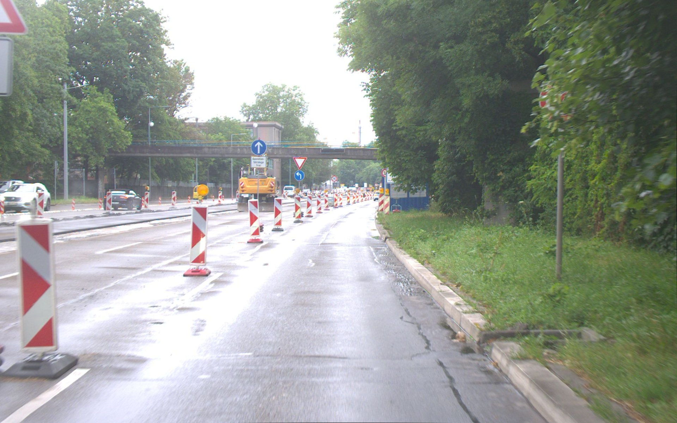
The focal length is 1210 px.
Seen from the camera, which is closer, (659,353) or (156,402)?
(156,402)

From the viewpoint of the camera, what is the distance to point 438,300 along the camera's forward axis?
16681 millimetres

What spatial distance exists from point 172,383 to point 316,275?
1172cm

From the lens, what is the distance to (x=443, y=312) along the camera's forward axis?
15.2 meters

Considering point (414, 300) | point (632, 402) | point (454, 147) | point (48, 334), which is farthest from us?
point (454, 147)

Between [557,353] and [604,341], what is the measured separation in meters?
0.96

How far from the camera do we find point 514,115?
1314 inches

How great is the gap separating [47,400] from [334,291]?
31.5 ft

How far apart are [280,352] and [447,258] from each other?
11.6m

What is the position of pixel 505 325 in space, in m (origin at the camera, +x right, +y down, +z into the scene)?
(1.70, 1.17, 12.10)

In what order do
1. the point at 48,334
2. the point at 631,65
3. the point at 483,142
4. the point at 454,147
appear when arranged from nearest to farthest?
the point at 631,65 → the point at 48,334 → the point at 483,142 → the point at 454,147

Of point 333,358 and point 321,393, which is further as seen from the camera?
point 333,358

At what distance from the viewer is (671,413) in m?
7.12

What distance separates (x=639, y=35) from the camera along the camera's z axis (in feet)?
27.7

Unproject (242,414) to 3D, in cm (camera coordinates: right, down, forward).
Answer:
(-64, 141, 826)

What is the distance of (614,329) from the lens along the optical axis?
11.8 metres

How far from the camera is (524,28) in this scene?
110 feet

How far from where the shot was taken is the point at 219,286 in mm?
18698

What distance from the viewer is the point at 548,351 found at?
10.1 m

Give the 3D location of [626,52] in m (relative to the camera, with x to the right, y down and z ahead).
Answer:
(2.07, -1.10, 8.63)

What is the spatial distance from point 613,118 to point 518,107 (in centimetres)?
2568

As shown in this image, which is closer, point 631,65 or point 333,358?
point 631,65

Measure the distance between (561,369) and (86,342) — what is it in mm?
4960
